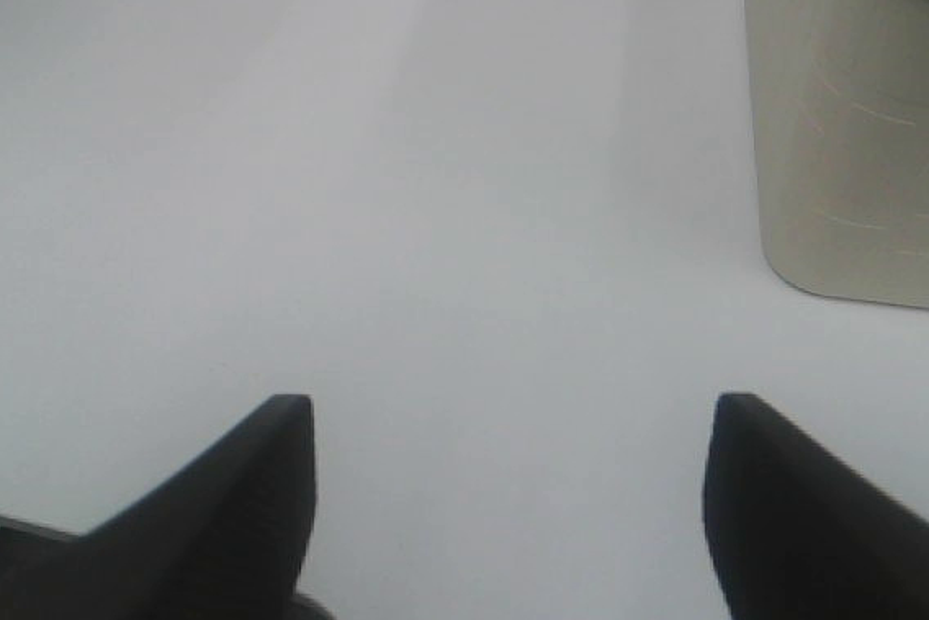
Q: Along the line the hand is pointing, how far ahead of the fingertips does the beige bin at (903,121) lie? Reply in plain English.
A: The remaining forward travel before the fingers are even with the beige bin at (903,121) is 22.2 cm.
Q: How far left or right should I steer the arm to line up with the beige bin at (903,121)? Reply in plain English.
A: The side offset from the fingertips to the beige bin at (903,121) works out to 16.2 cm to the right.
